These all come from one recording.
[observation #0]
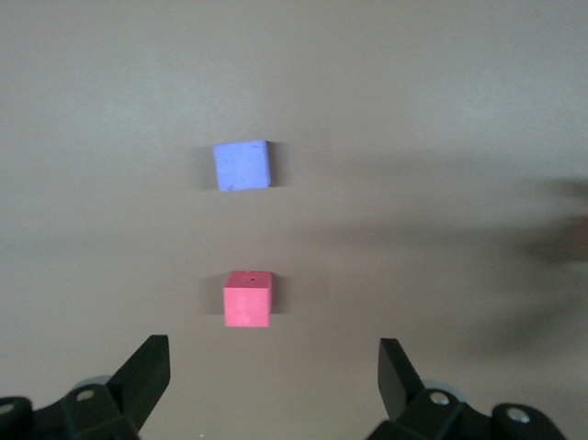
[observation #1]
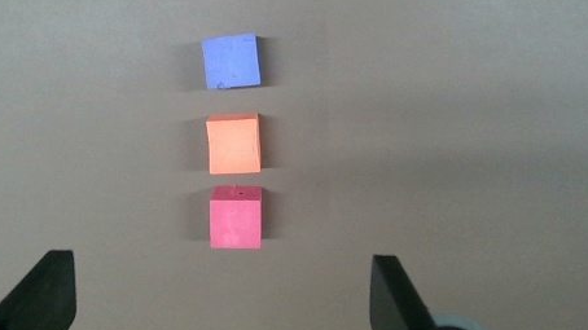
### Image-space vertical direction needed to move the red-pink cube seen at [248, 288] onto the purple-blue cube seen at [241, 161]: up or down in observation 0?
Up

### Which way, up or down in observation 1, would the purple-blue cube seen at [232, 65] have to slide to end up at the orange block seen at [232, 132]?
Down

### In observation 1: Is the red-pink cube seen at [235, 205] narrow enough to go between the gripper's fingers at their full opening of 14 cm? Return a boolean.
True

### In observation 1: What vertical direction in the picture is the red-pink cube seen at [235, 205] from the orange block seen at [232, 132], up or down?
Down

